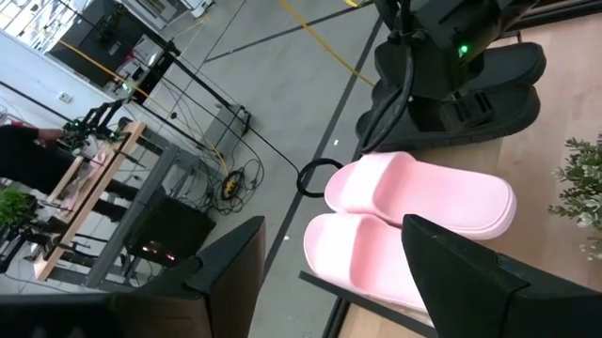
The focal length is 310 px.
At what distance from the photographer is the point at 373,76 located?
7.047 feet

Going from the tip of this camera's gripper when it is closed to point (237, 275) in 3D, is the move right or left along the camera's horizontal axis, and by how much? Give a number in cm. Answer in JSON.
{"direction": "left", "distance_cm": 2.7}

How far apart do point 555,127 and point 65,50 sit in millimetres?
2687

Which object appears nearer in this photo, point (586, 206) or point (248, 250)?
point (248, 250)

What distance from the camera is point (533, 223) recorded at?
0.449 metres

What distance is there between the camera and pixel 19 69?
3.281m

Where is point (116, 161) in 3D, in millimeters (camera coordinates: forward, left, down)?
(2169, 1346, -73)

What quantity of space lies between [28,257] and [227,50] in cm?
339.9

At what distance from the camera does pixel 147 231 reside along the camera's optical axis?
2199 millimetres

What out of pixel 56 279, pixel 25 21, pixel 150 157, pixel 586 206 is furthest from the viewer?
pixel 25 21

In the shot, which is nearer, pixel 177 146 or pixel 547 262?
pixel 547 262

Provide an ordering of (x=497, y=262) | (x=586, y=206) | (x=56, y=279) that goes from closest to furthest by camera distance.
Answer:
(x=497, y=262) < (x=586, y=206) < (x=56, y=279)

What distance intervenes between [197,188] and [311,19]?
82.95 inches

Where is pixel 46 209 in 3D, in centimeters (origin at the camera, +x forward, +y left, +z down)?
(217.7, 186.0, 27.3)

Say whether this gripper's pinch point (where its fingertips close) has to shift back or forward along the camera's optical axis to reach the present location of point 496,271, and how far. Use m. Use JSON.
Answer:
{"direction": "back", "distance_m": 0.046}

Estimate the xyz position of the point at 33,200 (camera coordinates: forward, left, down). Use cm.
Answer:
(207.9, 186.7, 19.6)

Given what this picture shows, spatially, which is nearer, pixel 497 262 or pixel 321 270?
pixel 497 262

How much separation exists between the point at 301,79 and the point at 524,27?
2275mm

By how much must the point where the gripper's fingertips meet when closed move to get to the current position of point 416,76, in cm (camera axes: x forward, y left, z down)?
(15.8, -8.9, -10.4)

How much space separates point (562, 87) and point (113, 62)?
8.558 feet

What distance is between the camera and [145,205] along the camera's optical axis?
2.281 metres

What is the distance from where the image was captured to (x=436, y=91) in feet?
0.869

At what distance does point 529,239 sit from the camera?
441mm

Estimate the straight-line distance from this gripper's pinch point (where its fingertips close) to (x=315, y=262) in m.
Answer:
0.314

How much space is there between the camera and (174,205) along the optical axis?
2303 mm

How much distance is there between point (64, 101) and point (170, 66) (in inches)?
77.62

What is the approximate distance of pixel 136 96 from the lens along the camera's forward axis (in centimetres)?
235.7
